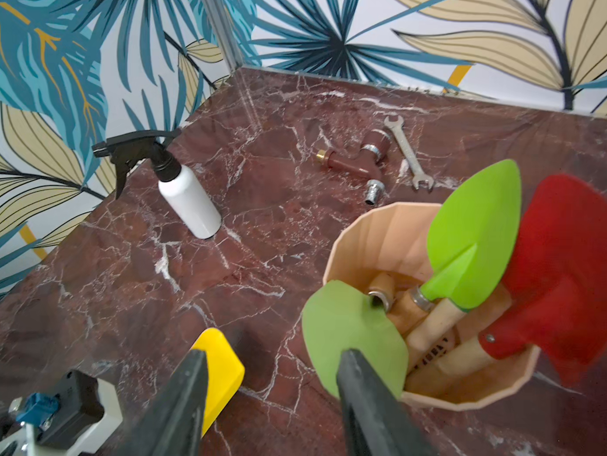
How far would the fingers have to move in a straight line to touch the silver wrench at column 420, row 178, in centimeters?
37.4 centimeters
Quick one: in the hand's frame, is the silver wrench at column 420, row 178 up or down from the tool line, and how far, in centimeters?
7.2 centimeters down
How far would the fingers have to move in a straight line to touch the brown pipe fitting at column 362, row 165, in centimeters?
36.1 centimeters
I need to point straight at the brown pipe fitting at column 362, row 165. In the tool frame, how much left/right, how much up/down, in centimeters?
12.6 centimeters to the right / 6.4 centimeters down
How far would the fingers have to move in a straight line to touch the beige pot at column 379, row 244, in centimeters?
21.9 centimeters
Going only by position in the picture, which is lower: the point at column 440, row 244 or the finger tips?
the finger tips
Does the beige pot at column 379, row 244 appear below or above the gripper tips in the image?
above
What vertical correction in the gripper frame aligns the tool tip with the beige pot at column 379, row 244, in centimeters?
8.0 centimeters down
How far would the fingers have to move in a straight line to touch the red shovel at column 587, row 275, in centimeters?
15.6 centimeters
